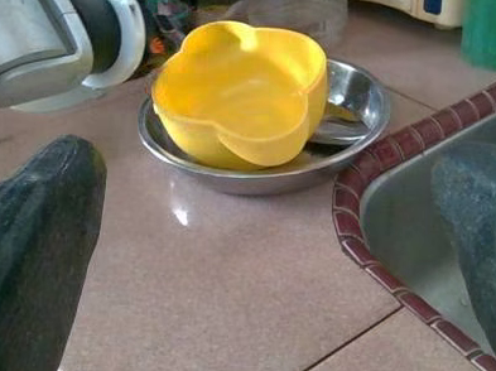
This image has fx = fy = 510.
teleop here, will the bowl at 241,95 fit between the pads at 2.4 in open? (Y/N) N
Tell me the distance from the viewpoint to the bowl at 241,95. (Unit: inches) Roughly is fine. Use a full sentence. The bowl at 241,95 lies at roughly 14 in from the camera.
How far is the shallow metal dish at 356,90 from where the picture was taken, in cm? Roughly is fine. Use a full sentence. In camera coordinates, the shallow metal dish at 356,90 has a depth of 36 cm.
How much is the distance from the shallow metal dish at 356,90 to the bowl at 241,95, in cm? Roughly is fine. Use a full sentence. In the real scene, the shallow metal dish at 356,90 and the bowl at 241,95 are separated by 8 cm, point to point.
